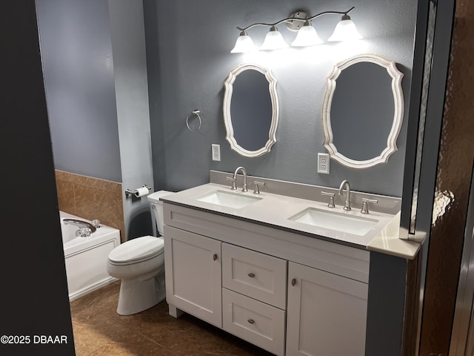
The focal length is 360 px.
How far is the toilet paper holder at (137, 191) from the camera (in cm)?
302.5
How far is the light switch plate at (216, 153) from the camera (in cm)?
272.3
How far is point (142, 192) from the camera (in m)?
3.053
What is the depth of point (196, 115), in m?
2.793
